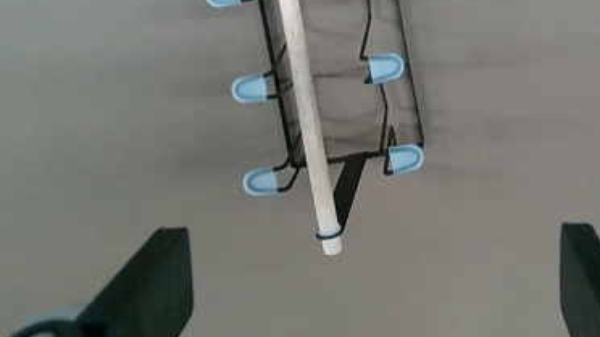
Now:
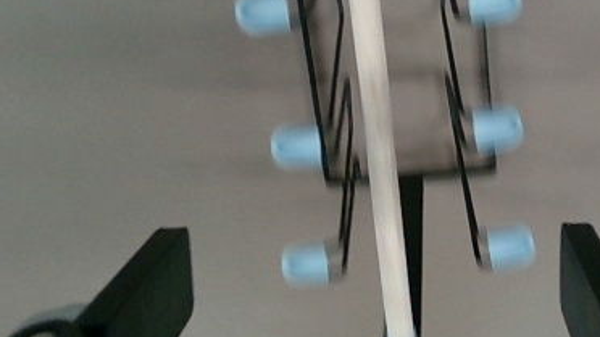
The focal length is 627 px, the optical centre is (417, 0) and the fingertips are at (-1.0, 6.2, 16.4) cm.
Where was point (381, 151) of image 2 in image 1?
[302, 82]
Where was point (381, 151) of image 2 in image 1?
[302, 82]
